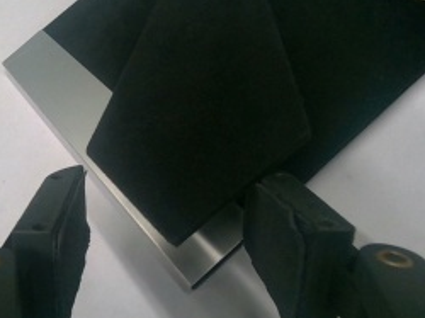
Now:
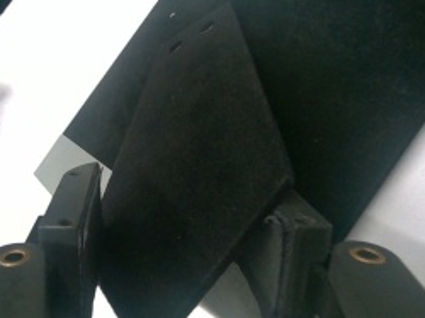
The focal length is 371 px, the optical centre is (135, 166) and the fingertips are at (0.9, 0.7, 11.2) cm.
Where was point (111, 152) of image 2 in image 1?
[102, 64]
